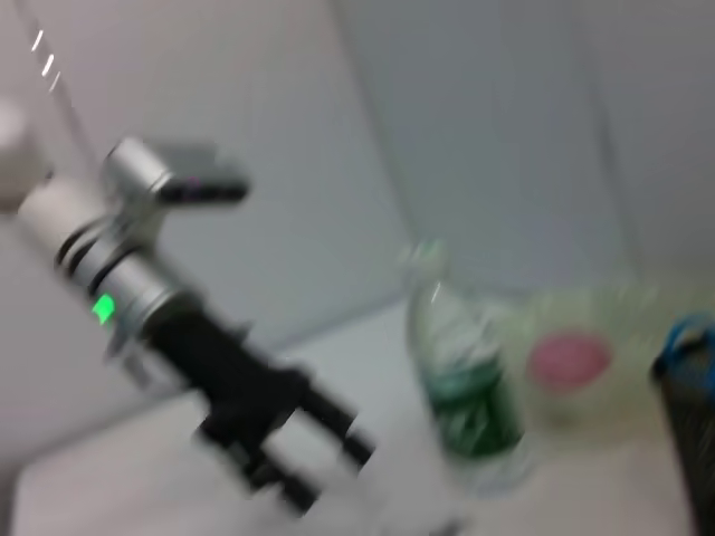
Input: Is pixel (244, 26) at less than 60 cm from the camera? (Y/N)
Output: N
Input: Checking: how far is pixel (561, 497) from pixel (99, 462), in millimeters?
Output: 510 mm
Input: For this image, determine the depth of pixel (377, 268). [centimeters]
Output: 98.8 cm
